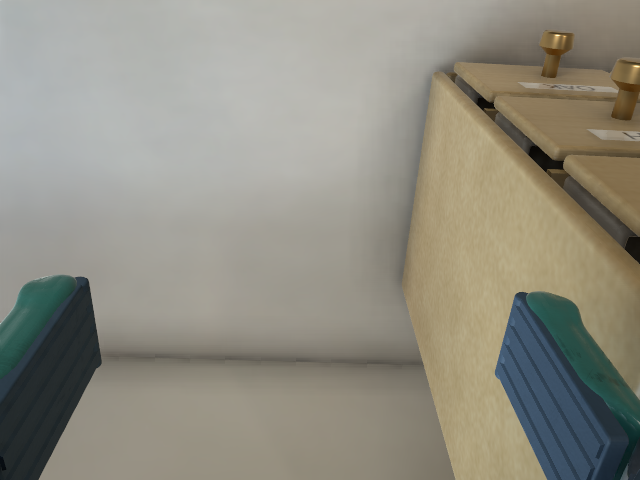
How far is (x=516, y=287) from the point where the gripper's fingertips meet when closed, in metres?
0.106

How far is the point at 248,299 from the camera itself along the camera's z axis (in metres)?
0.431

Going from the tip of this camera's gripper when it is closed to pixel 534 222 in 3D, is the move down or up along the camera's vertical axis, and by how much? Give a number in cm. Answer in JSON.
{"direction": "up", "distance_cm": 2.6}

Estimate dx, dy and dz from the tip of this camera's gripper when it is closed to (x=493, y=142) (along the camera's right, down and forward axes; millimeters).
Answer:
(77, -61, 103)

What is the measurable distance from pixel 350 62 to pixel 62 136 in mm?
192

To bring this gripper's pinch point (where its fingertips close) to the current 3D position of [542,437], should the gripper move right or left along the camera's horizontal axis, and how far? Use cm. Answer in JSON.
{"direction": "right", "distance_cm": 4.9}

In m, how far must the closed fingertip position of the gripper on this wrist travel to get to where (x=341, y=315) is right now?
0.309

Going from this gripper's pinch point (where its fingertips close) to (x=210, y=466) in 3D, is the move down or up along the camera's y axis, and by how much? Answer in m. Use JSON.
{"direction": "down", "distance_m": 0.126}

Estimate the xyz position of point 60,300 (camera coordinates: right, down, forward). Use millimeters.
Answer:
(-54, 13, 117)

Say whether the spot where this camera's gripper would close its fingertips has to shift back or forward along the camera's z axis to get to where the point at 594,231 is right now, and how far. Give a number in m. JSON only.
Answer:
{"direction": "forward", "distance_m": 0.026}

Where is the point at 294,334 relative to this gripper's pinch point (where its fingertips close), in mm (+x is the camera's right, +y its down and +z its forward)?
(-16, 55, 313)

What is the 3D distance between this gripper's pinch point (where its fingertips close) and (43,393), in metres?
0.057

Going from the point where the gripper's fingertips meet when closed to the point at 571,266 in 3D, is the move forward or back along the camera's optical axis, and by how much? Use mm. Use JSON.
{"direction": "forward", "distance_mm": 33}

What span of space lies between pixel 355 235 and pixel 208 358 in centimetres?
16.0

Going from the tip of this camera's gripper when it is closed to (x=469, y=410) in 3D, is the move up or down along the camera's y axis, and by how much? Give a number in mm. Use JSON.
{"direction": "down", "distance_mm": 57}

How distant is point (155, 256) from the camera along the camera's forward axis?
0.412m

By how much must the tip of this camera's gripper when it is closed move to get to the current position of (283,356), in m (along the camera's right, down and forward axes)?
(-0.026, 0.074, 0.323)

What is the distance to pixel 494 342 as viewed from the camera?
228 mm

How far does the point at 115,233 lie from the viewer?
1.319ft

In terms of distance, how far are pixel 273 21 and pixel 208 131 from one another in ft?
0.265
